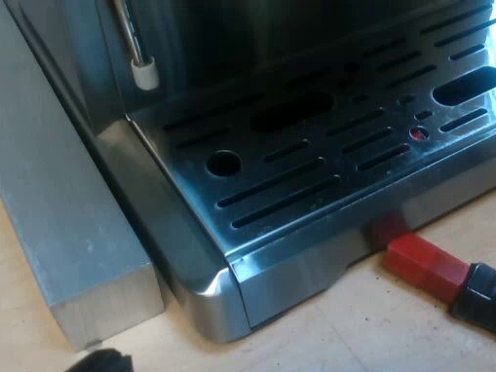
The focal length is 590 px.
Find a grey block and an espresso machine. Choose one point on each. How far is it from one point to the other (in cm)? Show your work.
Grey block: pixel (74, 243), depth ≈ 29.6 cm
Espresso machine: pixel (278, 263), depth ≈ 29.8 cm
Gap in the image plane ≈ 10.2 cm
Depth gap = 29.8 − 29.6 = 0.2 cm
Straight-line distance = √(gap in the image plane² + depth gap²) = √(10.2² + 0.2²) = 10.2 cm
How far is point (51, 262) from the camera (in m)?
0.289
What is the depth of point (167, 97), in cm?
34.6
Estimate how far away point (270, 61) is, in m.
0.373
